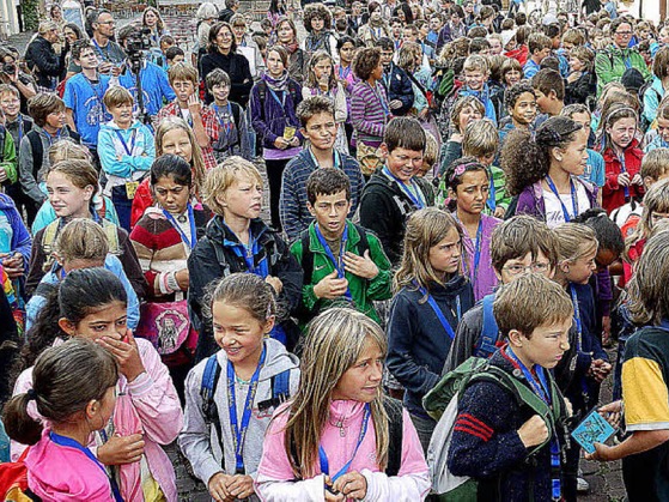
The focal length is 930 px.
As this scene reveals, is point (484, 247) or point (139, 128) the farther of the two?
point (139, 128)

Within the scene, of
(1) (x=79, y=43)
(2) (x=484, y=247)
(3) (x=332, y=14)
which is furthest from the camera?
(3) (x=332, y=14)

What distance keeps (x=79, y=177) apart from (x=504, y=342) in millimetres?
2922

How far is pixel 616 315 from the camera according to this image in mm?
5415

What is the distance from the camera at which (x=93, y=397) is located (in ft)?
11.0

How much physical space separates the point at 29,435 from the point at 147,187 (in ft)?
11.7

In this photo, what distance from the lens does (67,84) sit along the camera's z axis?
10480 mm

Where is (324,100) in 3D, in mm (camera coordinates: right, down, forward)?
(-70, -1109, 6855)

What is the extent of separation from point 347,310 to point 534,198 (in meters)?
2.73

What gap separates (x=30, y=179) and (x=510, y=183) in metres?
4.92

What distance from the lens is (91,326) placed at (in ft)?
13.1

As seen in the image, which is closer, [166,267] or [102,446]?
[102,446]

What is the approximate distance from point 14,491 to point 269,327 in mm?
1272

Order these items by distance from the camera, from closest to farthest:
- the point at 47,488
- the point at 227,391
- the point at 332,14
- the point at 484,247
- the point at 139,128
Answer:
the point at 47,488 → the point at 227,391 → the point at 484,247 → the point at 139,128 → the point at 332,14

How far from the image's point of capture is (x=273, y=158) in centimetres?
973

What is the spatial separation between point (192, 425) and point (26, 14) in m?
32.1

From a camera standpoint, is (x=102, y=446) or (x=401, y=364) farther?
(x=401, y=364)

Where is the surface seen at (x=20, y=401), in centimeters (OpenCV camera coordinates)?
(-113, 54, 335)

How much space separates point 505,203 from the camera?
6.89 metres

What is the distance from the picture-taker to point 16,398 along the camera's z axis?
338 centimetres

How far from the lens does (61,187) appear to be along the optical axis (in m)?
5.63

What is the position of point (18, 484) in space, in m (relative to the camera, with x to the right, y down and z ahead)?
(-1.10, 0.81, 3.23)

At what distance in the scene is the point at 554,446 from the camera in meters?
3.65
